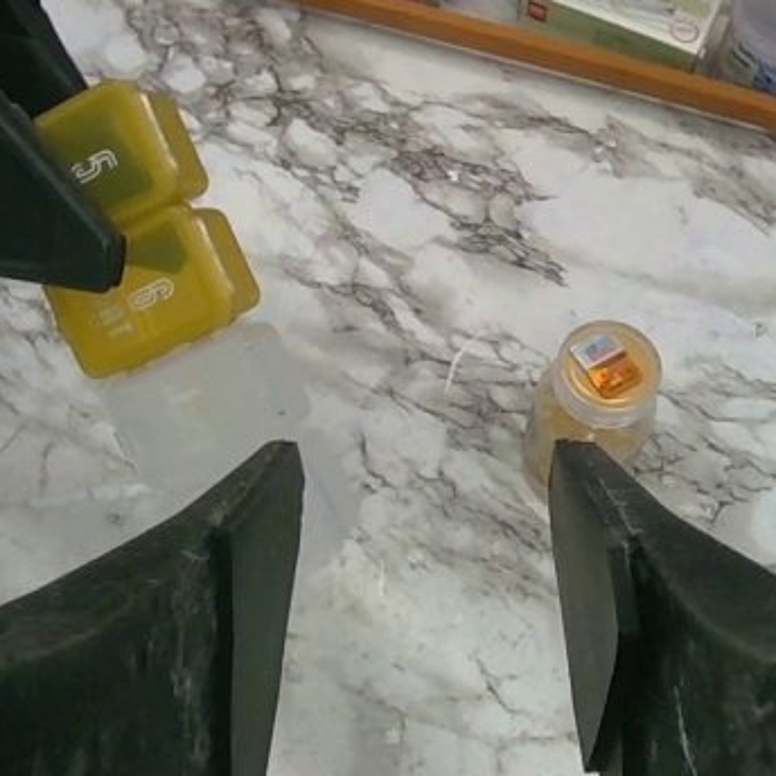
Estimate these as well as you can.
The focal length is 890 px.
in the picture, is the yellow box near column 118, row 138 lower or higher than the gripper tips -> Higher.
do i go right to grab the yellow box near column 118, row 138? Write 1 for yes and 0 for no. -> 0
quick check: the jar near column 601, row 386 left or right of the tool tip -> Right.
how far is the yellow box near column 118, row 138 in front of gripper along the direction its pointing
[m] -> 0.075 m.
